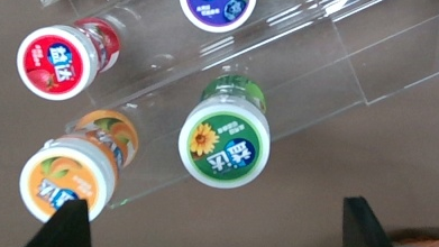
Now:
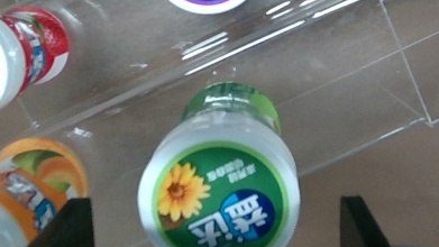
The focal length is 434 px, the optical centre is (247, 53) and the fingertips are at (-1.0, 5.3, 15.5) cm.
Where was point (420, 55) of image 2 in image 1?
[361, 59]
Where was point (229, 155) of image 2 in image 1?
[230, 119]
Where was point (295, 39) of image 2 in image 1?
[276, 47]
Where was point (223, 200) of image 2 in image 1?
[226, 144]
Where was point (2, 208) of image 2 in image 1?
[98, 149]
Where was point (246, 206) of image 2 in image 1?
[239, 147]
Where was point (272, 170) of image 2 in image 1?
[253, 128]
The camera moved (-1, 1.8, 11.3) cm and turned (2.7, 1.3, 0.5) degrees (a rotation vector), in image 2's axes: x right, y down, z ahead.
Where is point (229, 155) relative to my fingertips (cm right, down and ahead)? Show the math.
Match in image 1: (230, 119)
Lens distortion: small
Corrected for the turn = (230, 119) rotated by (-2.7, -1.3, -0.5) degrees = (221, 140)
Disparity in y = 140 - 155 = -15 px
Pixels from centre = 140 - 53 = 87 px
Depth = (focal length · move down - pixels from centre · move ahead) / disparity = (434 · 1.8 - 87 · 11.3) / (-15) = (781.2 - 983.1) / (-15) = -201.9 / (-15) = 13.5 cm
Right of the camera = (x - centre x) · depth / focal length = (229 - 247) · 13.5 / 434 = -0.6 cm
Down from the camera = (y - centre y) · depth / focal length = (155 - 53) · 13.5 / 434 = 3.2 cm
Offset = (right, down, depth) - fingertips = (-0.6, 3.2, 13.5) - (-1.0, 5.3, 15.5) = (0.4, -2.1, -2.0) cm
Between the fingers? no
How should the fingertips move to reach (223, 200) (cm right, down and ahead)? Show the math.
Match in image 1: (226, 144)
Lens distortion: small
Corrected for the turn = (226, 144) rotated by (-2.7, -1.3, -0.5) degrees = (217, 166)
Disparity in y = 166 - 200 = -34 px
Pixels from centre = 166 - 53 = 113 px
Depth = (focal length · move down - pixels from centre · move ahead) / disparity = (434 · 1.8 - 113 · 11.3) / (-34) = (781.2 - 1276.9) / (-34) = -495.7 / (-34) = 14.6 cm
Right of the camera = (x - centre x) · depth / focal length = (223 - 247) · 14.6 / 434 = -0.8 cm
Down from the camera = (y - centre y) · depth / focal length = (200 - 53) · 14.6 / 434 = 4.9 cm
Offset = (right, down, depth) - fingertips = (-0.8, 4.9, 14.6) - (-1.0, 5.3, 15.5) = (0.2, -0.4, -0.9) cm
Between the fingers? yes
